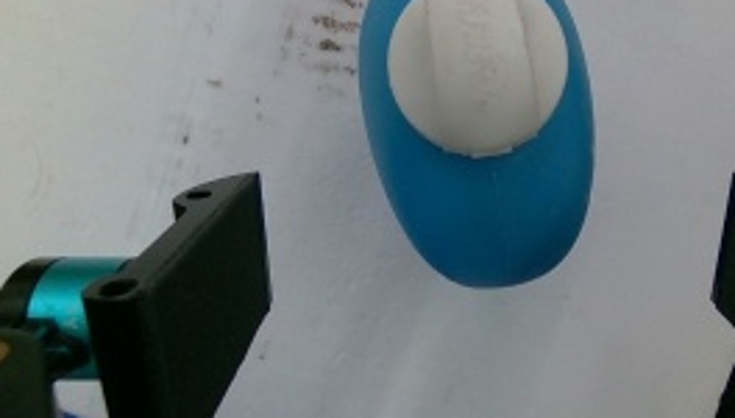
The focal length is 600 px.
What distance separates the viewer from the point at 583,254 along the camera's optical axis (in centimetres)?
28.5

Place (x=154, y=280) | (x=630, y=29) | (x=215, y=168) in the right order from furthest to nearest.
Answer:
(x=215, y=168) → (x=630, y=29) → (x=154, y=280)

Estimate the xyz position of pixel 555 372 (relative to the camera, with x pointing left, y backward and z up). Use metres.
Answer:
(-0.093, -0.290, -0.080)

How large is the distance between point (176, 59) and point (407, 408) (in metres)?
0.21

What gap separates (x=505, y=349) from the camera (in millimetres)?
293

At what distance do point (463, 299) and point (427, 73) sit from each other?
207 millimetres

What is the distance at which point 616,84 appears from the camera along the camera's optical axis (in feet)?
0.92

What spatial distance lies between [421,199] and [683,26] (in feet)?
0.70

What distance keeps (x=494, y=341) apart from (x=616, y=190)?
95mm

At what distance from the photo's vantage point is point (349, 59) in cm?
29.9

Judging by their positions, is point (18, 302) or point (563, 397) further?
point (563, 397)

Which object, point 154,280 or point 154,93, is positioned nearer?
point 154,280

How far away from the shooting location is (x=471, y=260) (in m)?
0.14

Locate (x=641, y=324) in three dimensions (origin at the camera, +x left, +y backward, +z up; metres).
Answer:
(-0.134, -0.283, -0.057)

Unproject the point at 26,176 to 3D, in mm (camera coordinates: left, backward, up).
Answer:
(172, -326, 17)

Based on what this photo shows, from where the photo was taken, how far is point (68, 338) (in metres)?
0.08

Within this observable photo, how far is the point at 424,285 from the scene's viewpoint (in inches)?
11.72

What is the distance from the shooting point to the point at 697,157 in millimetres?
275

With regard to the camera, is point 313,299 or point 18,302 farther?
point 313,299

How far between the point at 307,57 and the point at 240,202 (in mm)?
216

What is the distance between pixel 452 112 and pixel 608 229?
0.21 meters

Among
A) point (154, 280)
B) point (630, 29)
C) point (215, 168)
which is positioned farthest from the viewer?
point (215, 168)

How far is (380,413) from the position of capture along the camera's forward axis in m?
0.30
